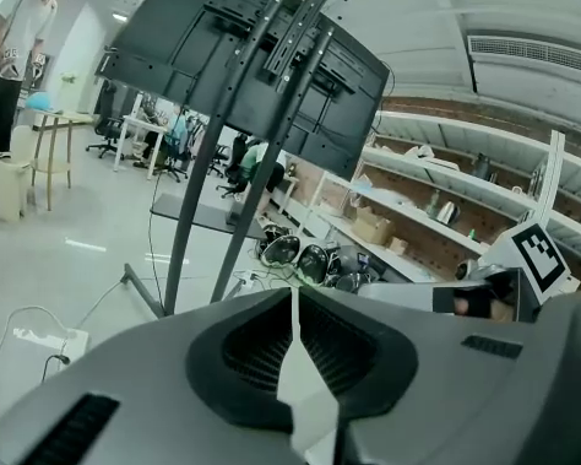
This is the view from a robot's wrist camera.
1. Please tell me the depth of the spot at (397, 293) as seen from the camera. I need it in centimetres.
About 12.4 centimetres
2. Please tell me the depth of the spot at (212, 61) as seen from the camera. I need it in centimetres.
About 44.4 centimetres
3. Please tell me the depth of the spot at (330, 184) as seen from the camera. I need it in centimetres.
About 293.6 centimetres
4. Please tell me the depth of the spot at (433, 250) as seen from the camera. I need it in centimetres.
About 174.1 centimetres
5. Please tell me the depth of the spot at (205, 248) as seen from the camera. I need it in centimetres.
About 160.7 centimetres
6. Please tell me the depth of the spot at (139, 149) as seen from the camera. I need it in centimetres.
About 229.0 centimetres
